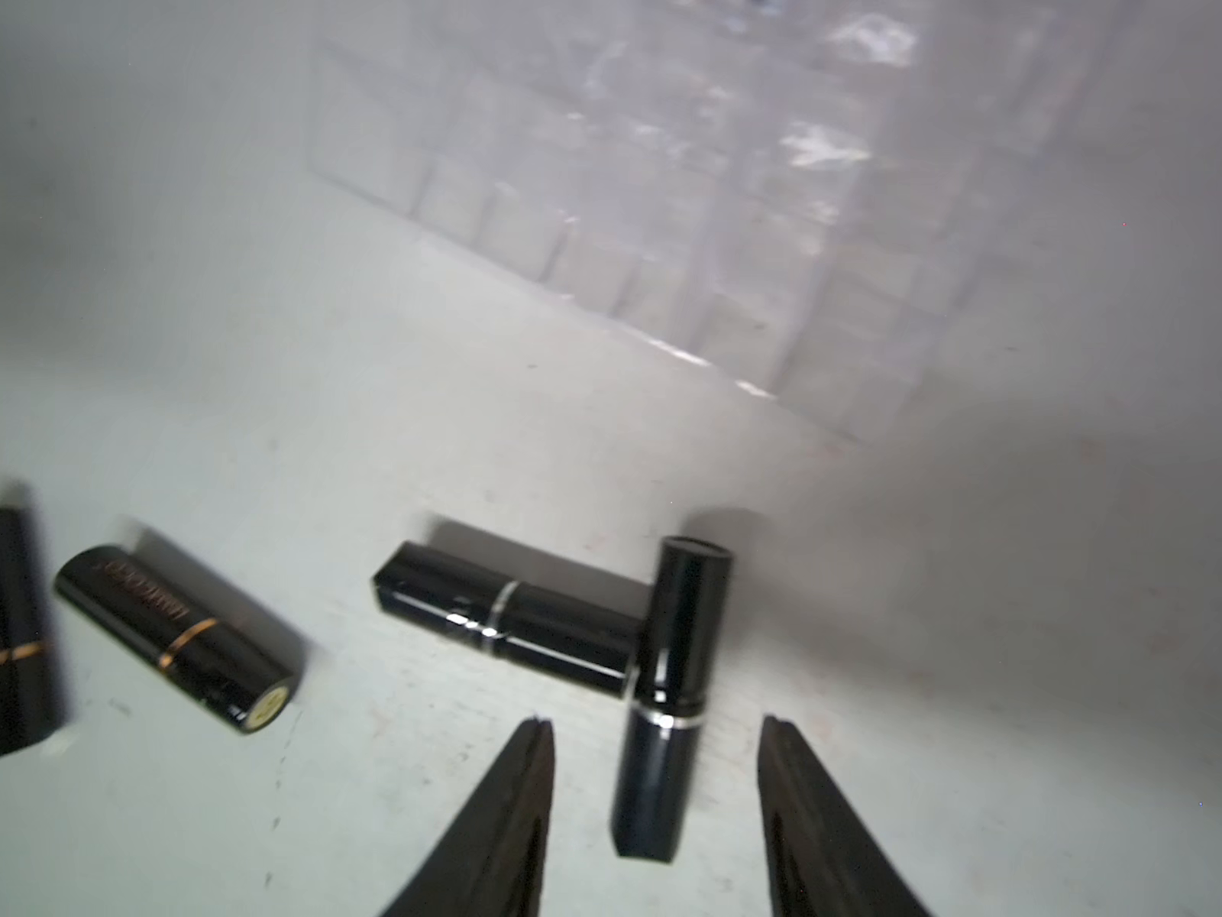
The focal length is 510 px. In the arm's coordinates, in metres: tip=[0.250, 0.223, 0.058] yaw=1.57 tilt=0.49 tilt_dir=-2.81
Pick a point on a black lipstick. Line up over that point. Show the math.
Black lipstick: pixel (684, 613)
Going straight down, the gripper lands at: (673, 671)
Gap right in the picture ~ 0.003 m
Gap up in the picture ~ 0.014 m
Picture right, in the arm's axes = (cos(yaw), sin(yaw)) = (cos(1.57), sin(1.57)) = (0.001, 1.000)
Picture up, in the arm's axes = (-sin(yaw), cos(yaw)) = (-1.000, 0.001)
Move = gap right * picture right + gap up * picture up = 0.003 * (0.001, 1.000) + 0.014 * (-1.000, 0.001) = (-0.014, 0.003) m
Goal = tip + move = (0.250, 0.223) + (-0.014, 0.003) = (0.236, 0.226) m
Distance to move = sqrt((-0.014)**2 + 0.003**2) = 0.014 m
Lined up already (within 0.02 m)? 0.014 < 0.02, so yes
